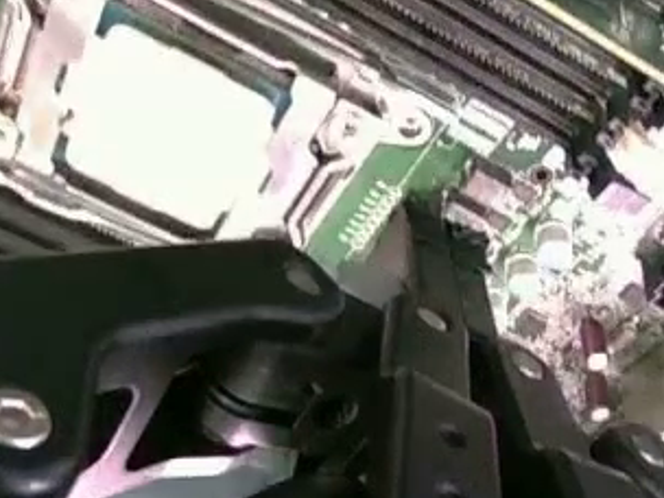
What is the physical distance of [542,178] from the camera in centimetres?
19.9

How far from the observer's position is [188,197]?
20.9 cm

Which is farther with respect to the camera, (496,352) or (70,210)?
(70,210)

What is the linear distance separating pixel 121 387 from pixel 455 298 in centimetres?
5.7

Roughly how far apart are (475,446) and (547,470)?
0.037 feet

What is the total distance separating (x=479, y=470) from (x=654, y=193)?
0.429ft

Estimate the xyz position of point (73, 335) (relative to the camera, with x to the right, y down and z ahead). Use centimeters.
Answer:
(-2.5, 0.8, 8.4)

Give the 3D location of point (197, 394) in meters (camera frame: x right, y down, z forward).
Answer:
(-0.017, 0.018, 0.108)

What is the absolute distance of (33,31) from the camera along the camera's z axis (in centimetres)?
18.9

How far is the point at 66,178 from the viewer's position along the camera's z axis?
21.4cm

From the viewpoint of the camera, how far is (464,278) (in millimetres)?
140

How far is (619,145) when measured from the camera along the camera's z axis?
173mm

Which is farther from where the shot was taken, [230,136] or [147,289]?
[230,136]

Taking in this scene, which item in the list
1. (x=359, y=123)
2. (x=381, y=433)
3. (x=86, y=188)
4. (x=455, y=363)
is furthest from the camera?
(x=86, y=188)

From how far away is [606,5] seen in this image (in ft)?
0.496

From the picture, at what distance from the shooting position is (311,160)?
0.199 metres

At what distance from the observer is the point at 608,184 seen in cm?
17.5

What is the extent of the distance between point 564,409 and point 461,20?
90 millimetres

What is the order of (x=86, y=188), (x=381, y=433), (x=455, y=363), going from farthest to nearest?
1. (x=86, y=188)
2. (x=455, y=363)
3. (x=381, y=433)

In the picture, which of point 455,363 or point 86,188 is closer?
point 455,363

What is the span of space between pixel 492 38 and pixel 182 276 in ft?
0.328

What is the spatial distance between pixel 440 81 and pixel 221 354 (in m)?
0.103

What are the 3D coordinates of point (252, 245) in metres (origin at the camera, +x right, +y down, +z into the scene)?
(-0.010, 0.000, 0.115)
